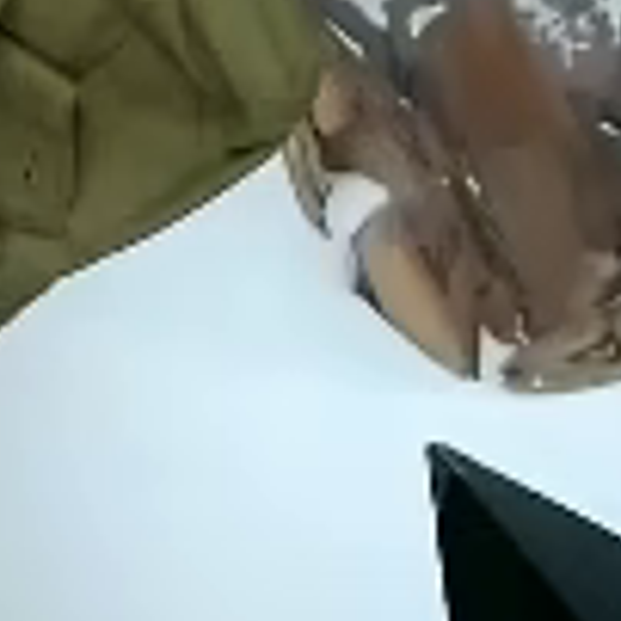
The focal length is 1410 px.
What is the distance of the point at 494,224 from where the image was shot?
407 millimetres

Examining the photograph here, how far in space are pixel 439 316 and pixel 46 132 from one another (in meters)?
0.127

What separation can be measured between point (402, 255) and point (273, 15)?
0.090 metres

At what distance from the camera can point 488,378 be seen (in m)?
0.425

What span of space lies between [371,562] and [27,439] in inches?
4.49

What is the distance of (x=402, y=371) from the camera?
42.9cm

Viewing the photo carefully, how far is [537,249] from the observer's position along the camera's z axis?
0.406 m

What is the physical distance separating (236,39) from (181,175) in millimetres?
53

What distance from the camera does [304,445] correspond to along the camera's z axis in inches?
16.97

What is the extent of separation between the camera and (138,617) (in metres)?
0.434

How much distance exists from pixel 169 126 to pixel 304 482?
11.9 cm

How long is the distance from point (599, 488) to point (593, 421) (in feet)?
0.064

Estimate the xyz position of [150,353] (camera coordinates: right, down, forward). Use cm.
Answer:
(-5.0, 1.4, 43.9)

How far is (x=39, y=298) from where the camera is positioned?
43.0 centimetres

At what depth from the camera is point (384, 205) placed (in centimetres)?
42.2

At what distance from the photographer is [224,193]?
43.8 centimetres

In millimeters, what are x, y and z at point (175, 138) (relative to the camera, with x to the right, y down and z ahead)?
(-37, -47, 385)

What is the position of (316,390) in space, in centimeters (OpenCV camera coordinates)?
(0.2, 2.4, 43.2)
